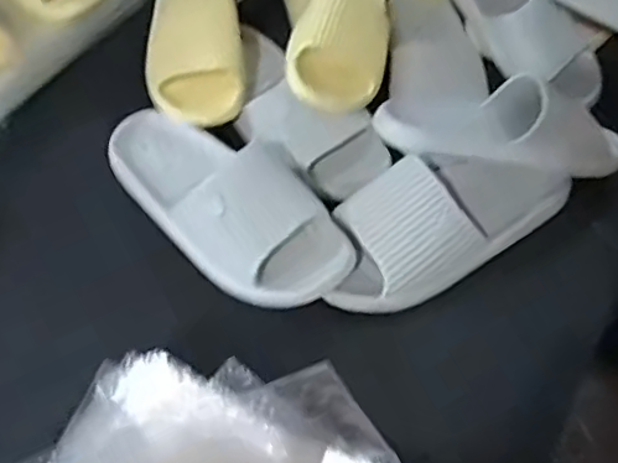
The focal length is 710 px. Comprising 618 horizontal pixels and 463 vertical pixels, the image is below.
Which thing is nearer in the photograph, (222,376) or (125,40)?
(222,376)

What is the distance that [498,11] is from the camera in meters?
0.772

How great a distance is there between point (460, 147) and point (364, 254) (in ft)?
0.443

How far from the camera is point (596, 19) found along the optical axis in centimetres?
78.7

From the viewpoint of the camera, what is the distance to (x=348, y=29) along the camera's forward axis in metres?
0.689

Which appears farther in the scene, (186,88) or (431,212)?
(186,88)

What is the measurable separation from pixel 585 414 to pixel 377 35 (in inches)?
24.86

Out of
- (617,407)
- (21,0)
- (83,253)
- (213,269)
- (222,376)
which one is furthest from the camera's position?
(617,407)

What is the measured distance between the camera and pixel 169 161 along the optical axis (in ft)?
2.328

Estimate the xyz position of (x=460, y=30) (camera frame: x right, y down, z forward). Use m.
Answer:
(0.175, -0.233, 0.816)

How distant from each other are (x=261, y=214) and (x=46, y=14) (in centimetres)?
38.1

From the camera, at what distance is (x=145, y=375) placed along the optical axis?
531 mm

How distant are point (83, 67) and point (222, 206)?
0.304 meters

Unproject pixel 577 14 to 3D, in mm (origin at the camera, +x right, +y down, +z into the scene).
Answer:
(299, -242, 783)

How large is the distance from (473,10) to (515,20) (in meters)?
0.068

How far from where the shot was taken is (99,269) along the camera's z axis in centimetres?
71.6

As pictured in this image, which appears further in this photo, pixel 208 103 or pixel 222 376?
pixel 208 103

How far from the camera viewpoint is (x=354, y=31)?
0.694 metres

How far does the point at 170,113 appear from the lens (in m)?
0.728

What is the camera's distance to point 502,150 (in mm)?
655

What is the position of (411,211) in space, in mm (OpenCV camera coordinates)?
(93, -19, 640)

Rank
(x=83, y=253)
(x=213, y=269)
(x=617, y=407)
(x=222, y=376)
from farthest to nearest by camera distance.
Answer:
(x=617, y=407)
(x=83, y=253)
(x=213, y=269)
(x=222, y=376)

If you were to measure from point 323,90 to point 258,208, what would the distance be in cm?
13.8
